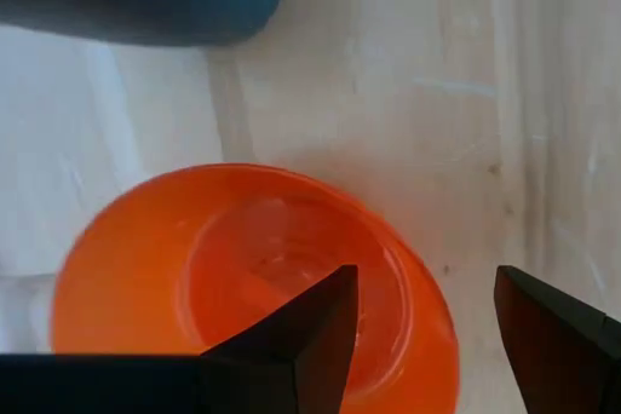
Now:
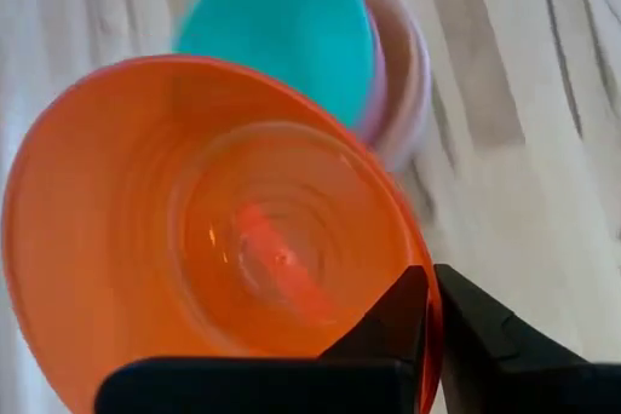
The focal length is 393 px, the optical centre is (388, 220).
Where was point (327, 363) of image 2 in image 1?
on the gripper
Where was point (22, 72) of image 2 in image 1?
out of view
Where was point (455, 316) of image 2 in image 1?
on the gripper
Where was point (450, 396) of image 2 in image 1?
on the gripper
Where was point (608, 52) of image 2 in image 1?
out of view
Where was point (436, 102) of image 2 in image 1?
out of view
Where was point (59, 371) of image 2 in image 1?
out of view
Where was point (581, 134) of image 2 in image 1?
out of view
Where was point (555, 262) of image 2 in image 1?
out of view
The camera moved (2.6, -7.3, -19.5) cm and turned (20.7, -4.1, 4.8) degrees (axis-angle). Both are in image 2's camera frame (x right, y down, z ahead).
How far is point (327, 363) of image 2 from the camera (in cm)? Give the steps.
Same point in image 1: it moves with the camera, so can't triangulate
Depth ≈ 3.5 cm
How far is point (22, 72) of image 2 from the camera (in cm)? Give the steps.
Same point in image 1: out of view, so can't triangulate
Depth ≈ 40.6 cm
